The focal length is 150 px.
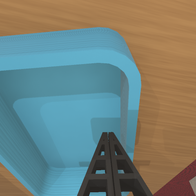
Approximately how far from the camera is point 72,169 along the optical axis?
245mm

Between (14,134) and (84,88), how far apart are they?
0.10 metres

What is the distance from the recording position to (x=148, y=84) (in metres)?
0.14

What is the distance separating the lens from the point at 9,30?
115 mm

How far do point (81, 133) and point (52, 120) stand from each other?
0.133 feet

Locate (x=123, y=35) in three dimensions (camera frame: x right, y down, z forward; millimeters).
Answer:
(20, -50, 116)

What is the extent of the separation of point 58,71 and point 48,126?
81 millimetres

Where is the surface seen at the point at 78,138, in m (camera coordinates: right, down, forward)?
(-0.027, 0.054, 0.196)

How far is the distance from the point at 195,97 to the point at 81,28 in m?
0.13

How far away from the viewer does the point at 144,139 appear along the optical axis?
202mm

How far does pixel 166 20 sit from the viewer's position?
0.11 metres

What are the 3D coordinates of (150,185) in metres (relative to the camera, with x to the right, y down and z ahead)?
(0.107, 0.181, 0.299)

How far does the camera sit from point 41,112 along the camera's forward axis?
167 mm

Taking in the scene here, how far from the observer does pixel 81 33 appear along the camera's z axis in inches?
4.05

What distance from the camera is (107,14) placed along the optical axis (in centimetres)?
10.7

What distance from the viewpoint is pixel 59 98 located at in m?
0.15
